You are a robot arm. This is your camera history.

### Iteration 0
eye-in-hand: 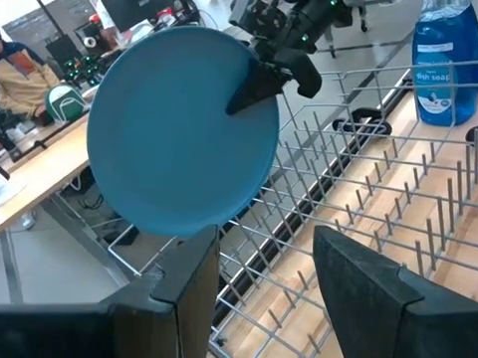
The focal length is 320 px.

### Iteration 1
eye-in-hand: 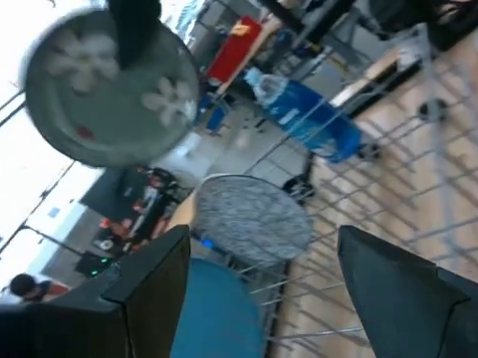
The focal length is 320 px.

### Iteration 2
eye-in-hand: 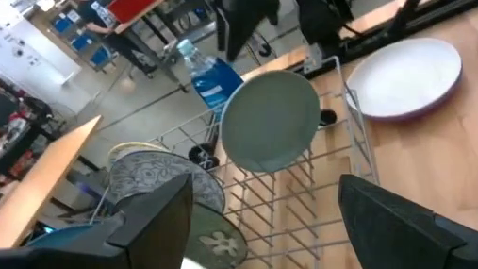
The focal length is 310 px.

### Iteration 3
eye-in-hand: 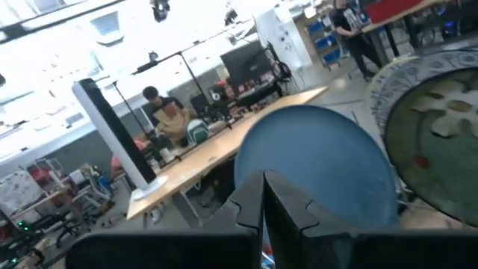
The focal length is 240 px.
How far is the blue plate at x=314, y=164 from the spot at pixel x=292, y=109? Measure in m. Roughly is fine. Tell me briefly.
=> 0.1 metres
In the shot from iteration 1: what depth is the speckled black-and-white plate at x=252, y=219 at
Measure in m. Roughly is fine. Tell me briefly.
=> 0.6 metres or so.
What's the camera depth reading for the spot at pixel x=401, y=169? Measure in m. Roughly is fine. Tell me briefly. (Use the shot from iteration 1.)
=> 0.5 metres.
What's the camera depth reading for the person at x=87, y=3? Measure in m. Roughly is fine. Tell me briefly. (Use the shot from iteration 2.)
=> Around 3.8 metres.
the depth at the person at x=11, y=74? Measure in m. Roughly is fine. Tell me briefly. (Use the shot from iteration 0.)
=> Roughly 2.6 metres.
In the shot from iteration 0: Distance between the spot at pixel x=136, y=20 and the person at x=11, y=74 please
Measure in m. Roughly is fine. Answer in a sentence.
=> My estimate is 1.1 metres.
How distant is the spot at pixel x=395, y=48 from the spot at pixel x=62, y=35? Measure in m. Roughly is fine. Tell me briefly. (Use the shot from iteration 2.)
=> About 5.3 metres apart.
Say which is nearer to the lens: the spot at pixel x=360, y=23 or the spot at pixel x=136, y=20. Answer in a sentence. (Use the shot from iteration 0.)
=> That's the spot at pixel x=136, y=20.
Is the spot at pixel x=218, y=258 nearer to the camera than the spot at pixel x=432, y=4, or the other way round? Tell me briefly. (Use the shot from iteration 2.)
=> The spot at pixel x=218, y=258, it seems.
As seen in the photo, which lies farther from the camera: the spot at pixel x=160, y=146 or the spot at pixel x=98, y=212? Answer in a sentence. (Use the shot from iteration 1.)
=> My answer is the spot at pixel x=98, y=212.
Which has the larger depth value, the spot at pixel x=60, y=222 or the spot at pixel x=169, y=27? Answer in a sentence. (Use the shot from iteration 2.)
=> The spot at pixel x=169, y=27 is farther.
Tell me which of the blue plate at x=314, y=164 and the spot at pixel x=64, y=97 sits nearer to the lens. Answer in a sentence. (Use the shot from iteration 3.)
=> The blue plate at x=314, y=164 is nearer the lens.
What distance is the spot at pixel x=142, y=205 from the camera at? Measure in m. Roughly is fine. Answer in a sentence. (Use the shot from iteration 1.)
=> The depth is 3.1 metres.
